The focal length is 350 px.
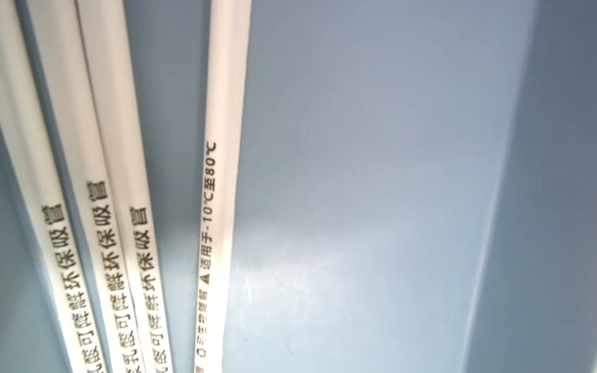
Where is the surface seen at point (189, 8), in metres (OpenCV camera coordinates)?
(-0.031, -0.046, 0.097)

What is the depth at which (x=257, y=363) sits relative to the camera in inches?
5.35

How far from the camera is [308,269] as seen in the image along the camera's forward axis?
13.0 centimetres

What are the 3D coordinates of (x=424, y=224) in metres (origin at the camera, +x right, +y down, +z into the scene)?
(0.045, 0.014, 0.137)

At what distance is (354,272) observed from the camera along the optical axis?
135 mm

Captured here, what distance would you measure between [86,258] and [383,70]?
0.11 m

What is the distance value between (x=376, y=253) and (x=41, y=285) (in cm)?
12.1

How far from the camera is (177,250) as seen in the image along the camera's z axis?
0.11m

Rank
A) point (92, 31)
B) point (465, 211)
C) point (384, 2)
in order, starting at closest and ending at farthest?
point (92, 31), point (384, 2), point (465, 211)

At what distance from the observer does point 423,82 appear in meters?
0.12

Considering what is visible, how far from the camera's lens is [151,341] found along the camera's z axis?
118 millimetres

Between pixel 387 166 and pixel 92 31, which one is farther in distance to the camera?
pixel 387 166

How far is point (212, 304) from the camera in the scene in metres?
0.12

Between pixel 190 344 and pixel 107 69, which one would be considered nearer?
pixel 107 69

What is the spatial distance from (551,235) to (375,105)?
0.232ft

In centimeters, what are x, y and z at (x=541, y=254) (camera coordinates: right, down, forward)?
(8.1, 2.2, 13.2)

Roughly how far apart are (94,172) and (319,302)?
0.09 meters

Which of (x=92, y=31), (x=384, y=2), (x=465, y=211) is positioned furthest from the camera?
(x=465, y=211)

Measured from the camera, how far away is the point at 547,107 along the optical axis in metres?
0.13

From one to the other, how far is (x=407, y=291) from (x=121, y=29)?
0.430 feet

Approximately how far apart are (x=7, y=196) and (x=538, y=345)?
18.6cm

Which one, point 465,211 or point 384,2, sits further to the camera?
point 465,211

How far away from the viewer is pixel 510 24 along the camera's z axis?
0.12m
